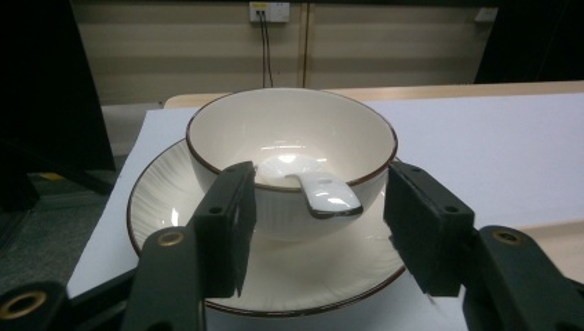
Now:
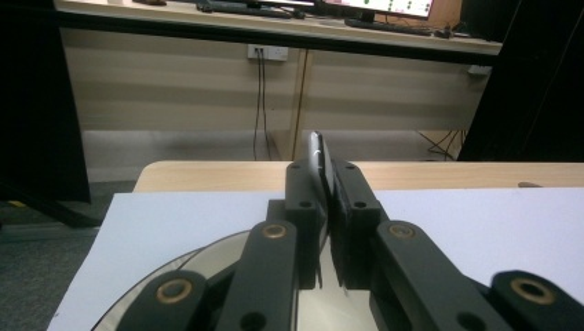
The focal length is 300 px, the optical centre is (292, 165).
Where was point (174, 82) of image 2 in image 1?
[181, 51]
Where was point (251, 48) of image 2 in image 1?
[252, 11]
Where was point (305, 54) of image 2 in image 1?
[306, 14]
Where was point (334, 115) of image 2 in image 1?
[339, 75]
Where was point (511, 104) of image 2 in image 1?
[518, 46]
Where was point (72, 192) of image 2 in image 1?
[98, 160]
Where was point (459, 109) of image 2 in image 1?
[466, 61]
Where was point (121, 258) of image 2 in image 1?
[162, 145]
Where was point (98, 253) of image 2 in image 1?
[142, 143]
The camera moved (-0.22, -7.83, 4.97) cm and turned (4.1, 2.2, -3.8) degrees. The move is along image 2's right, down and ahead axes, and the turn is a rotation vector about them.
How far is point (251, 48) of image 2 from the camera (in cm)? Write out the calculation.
In image 1: (252, 11)
Lens distortion: small
With the camera's turn undone = (252, 11) rotated by (-4.1, -2.2, 3.8) degrees = (251, 34)
Parallax in y = 34 - 48 = -14 px
Pixels from centre = 34 - 165 = -131 px
Depth = (focal length * move down - pixels from centre * move ahead) / parallax = (300 * (-7.83) - (-131) * 4.97) / (-14) = (-2349 - (-651.07)) / (-14) = -1697.93 / (-14) = 121.3 cm
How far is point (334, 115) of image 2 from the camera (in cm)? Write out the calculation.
In image 1: (339, 75)
Lens distortion: small
With the camera's turn undone = (339, 75) rotated by (-4.1, -2.2, 3.8) degrees = (332, 101)
Parallax in y = 101 - 115 = -14 px
Pixels from centre = 101 - 165 = -64 px
Depth = (focal length * move down - pixels from centre * move ahead) / parallax = (300 * (-7.83) - (-64) * 4.97) / (-14) = (-2349 - (-318.08)) / (-14) = -2030.92 / (-14) = 145.1 cm
